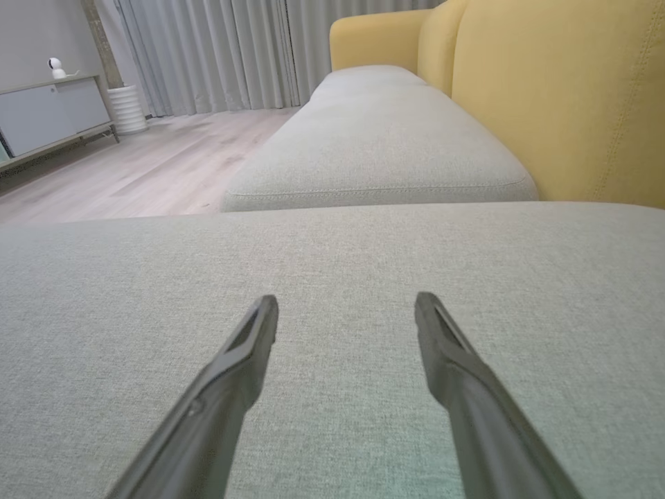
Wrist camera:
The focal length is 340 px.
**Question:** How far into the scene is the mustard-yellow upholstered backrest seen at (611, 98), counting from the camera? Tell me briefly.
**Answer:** The depth of the mustard-yellow upholstered backrest seen at (611, 98) is 44.9 cm.

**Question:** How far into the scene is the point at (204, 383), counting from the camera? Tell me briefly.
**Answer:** The depth of the point at (204, 383) is 7.3 cm.

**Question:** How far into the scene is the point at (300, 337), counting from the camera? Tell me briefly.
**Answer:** The depth of the point at (300, 337) is 20.9 cm.

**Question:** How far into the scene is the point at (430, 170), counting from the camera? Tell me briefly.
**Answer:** The depth of the point at (430, 170) is 56.4 cm.

